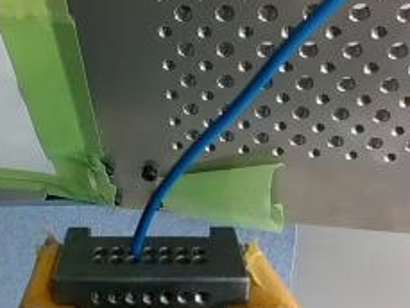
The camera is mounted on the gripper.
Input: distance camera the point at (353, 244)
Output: About 0.552 metres.
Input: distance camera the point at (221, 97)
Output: About 0.308 metres.
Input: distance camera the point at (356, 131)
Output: About 0.315 metres.
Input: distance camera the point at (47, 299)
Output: About 0.108 metres.
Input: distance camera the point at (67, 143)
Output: About 0.354 metres.
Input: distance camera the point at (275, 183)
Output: About 0.354 metres.
